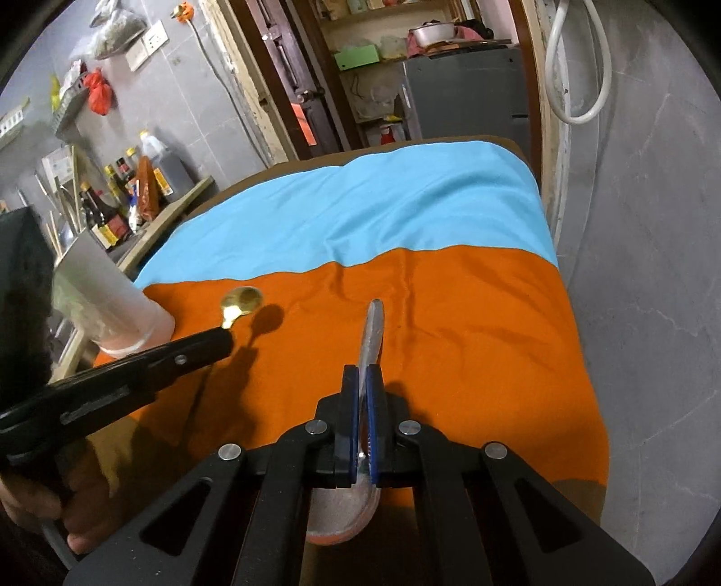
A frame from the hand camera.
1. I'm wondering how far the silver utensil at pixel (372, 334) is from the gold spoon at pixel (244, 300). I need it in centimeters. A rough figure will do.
9 cm
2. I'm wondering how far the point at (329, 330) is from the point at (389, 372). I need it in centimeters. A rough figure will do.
5 cm
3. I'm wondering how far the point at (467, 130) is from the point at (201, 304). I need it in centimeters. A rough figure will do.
99 cm
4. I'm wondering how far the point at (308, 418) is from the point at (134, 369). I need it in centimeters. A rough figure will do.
9 cm
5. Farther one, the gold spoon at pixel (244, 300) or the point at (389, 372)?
the gold spoon at pixel (244, 300)
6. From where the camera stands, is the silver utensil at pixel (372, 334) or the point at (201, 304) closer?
the silver utensil at pixel (372, 334)
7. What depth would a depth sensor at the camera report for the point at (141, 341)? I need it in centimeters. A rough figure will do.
19 cm
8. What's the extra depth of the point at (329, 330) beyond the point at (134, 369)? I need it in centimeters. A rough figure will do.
9 cm
